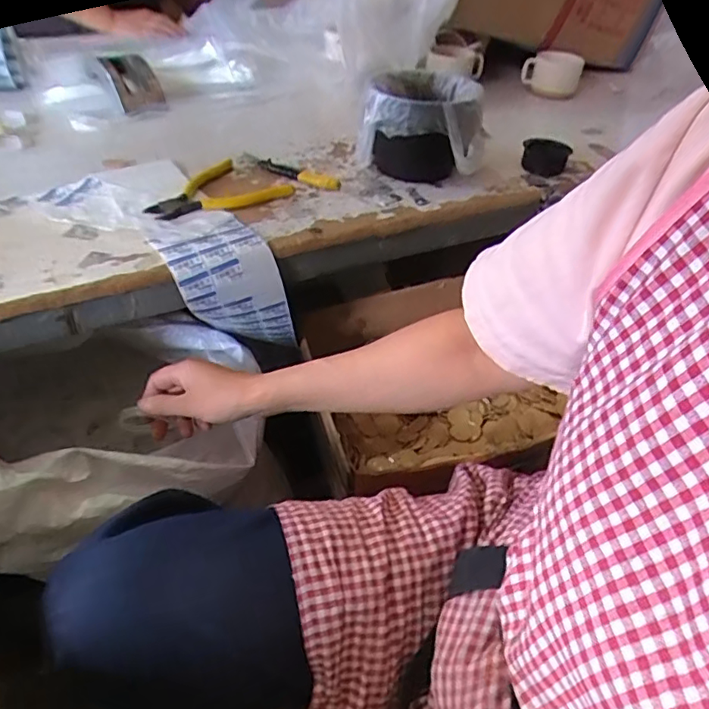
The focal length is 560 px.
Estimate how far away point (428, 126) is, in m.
0.702
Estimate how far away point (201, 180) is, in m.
0.693
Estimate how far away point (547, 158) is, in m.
0.796
